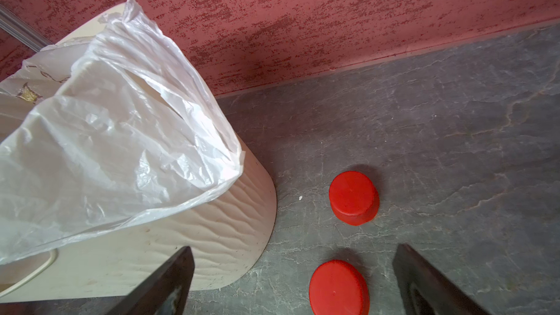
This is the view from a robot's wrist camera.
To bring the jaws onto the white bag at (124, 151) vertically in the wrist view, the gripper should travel 2.5 cm up.
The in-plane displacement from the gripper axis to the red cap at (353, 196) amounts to 8.5 cm right and 10.5 cm down.
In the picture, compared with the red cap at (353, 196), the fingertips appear lower.
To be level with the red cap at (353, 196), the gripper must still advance 16.6 cm.
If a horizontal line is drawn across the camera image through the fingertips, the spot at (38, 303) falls below it.
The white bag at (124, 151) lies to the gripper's left.
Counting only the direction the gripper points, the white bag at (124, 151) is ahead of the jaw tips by 4.9 cm.
